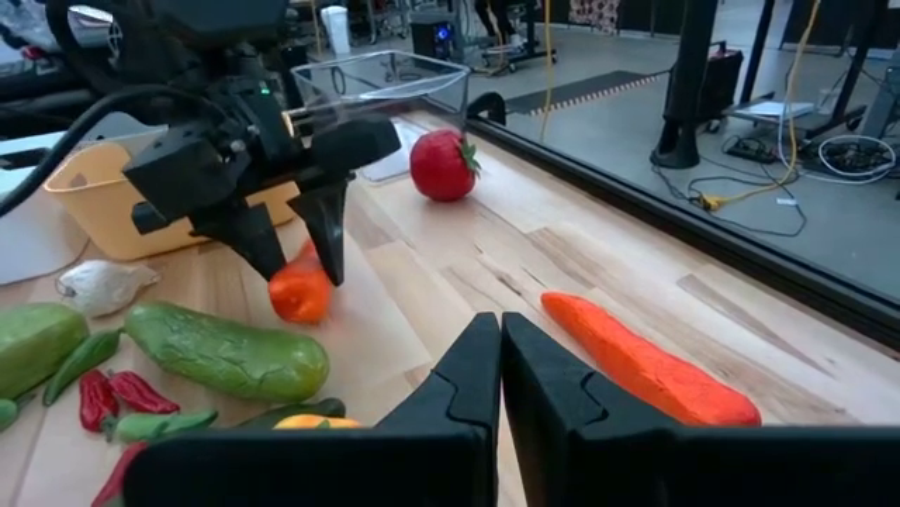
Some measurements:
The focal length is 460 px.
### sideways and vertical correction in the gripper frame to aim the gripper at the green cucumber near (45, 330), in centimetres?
27.3 centimetres left; 8.9 centimetres down

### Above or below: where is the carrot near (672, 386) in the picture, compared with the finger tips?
Below

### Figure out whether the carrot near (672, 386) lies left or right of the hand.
Right

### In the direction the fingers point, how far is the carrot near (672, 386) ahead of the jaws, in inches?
3.3 inches

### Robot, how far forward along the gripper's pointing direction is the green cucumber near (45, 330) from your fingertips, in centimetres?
15.5 centimetres

